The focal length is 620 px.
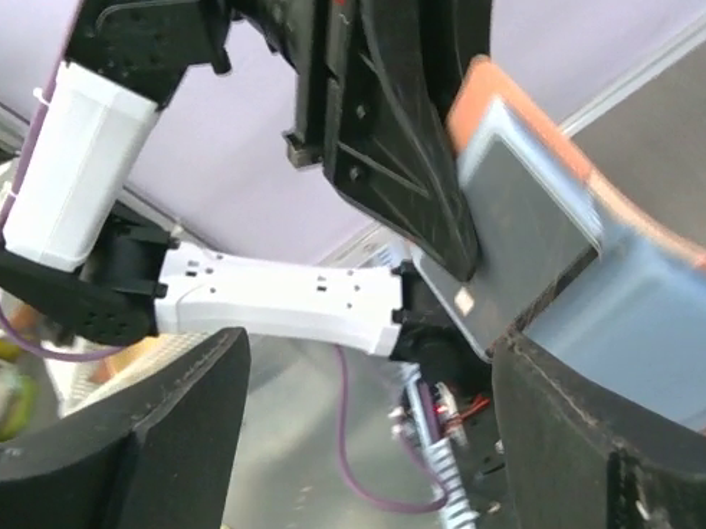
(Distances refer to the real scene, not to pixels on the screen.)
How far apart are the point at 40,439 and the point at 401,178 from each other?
17.4cm

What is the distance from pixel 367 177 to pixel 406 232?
0.029m

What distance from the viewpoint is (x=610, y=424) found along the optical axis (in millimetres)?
85

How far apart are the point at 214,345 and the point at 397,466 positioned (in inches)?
20.48

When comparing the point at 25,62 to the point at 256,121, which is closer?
the point at 25,62

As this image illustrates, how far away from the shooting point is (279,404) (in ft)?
2.578

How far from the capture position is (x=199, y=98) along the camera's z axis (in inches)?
27.79

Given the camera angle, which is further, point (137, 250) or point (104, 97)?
point (137, 250)

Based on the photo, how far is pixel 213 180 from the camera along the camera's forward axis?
2.563 ft

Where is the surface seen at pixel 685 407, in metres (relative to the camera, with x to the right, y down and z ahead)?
(0.114, 0.049, 0.208)

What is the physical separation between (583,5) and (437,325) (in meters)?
0.443

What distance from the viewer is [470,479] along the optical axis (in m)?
0.547

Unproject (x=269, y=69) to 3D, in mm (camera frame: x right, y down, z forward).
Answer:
(-91, -216, 694)

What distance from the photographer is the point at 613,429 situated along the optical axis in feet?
0.272

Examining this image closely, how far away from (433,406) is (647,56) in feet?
1.464

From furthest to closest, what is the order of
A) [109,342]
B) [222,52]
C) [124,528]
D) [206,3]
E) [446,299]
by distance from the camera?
[109,342]
[222,52]
[206,3]
[446,299]
[124,528]

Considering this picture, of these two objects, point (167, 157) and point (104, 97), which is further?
point (167, 157)

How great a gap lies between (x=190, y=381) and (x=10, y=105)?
0.684m

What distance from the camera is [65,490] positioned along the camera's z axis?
0.063 m

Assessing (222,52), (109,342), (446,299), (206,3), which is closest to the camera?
(446,299)

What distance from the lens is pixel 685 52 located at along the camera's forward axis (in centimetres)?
63.3

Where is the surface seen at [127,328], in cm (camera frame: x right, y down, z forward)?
(-16.8, 4.8, 47.2)

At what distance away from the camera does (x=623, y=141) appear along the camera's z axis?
2.059 ft
